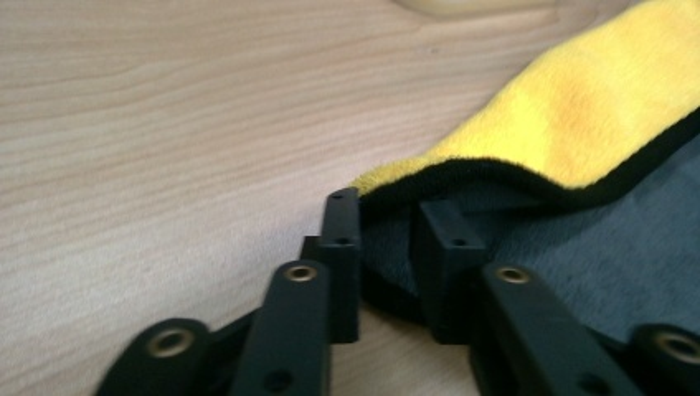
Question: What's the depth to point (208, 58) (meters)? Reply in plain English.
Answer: The camera sees point (208, 58) at a depth of 0.168 meters.

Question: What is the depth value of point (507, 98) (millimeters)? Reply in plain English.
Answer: Measured from the camera, point (507, 98) is 187 millimeters away.

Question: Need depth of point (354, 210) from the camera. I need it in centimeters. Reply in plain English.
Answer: Looking through the camera, point (354, 210) is about 9.1 centimeters away.

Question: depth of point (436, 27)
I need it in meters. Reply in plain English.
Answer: In camera coordinates, point (436, 27) has a depth of 0.226 meters.

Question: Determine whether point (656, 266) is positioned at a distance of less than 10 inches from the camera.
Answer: Yes.

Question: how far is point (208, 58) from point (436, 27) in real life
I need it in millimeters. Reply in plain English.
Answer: The estimated distance from point (208, 58) to point (436, 27) is 141 millimeters.

